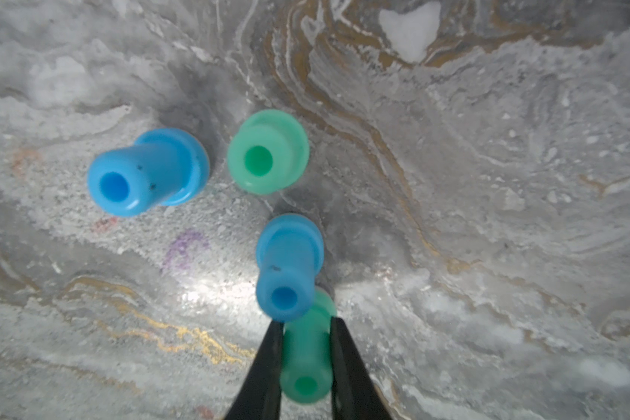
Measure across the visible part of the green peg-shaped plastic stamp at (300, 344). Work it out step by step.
Physical size ≈ 1.5 cm
Opposite edges: (283, 343), (329, 347)
Apparent size = √((329 - 283)² + (347 - 343)²) = 46 px
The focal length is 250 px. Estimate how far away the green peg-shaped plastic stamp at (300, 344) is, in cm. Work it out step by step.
Depth = focal length · physical size / apparent size = 250 · 1.5 / 46 = 8.2 cm
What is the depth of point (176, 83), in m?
0.09
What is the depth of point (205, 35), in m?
0.09
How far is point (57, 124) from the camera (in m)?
0.10
